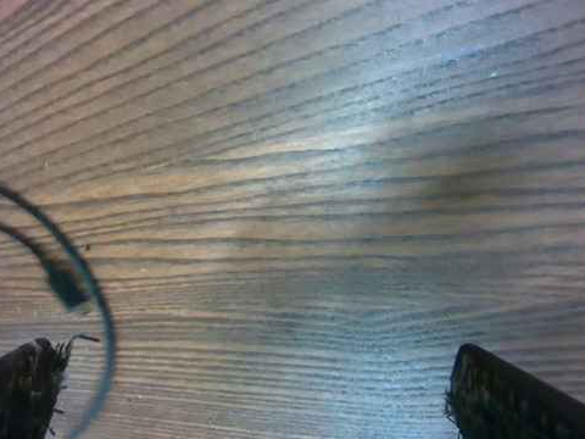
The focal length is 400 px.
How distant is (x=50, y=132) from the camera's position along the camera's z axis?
194mm

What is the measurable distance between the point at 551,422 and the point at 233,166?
135 millimetres

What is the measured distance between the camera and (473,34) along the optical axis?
0.138 metres

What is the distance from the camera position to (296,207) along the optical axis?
0.166 meters

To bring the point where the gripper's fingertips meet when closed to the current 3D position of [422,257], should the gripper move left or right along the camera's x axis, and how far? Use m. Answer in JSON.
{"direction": "right", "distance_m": 0.057}

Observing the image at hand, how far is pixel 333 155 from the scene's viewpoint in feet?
0.517

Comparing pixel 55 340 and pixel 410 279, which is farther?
pixel 55 340

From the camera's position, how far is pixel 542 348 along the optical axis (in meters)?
0.150

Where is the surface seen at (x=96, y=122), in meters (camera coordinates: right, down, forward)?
(-0.095, -0.047, 0.185)

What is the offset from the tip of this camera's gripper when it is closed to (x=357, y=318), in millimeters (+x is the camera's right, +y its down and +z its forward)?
(34, 7, 73)

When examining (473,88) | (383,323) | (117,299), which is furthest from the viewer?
(117,299)

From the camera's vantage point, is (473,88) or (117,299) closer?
(473,88)

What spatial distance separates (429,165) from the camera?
0.149 metres

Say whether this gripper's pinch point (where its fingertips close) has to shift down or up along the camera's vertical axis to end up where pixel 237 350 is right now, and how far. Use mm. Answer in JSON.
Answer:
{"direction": "down", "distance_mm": 28}

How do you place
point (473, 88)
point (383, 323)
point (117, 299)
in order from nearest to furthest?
point (473, 88), point (383, 323), point (117, 299)

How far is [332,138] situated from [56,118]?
14.1 centimetres

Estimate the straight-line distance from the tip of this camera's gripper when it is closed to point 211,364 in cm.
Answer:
10.8

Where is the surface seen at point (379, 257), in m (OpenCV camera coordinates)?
(0.034, 0.015, 0.160)

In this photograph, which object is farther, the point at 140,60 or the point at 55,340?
the point at 55,340

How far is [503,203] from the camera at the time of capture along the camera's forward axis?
14.5cm

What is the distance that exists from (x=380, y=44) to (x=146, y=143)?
4.29 inches

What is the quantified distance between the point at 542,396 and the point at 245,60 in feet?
0.475

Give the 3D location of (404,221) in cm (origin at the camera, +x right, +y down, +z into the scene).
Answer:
(4.2, 0.1, 15.5)

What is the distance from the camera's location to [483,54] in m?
0.138

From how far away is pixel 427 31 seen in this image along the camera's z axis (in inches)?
5.56

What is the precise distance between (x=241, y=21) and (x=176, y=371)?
16.7 cm

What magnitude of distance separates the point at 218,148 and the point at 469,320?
12.2cm
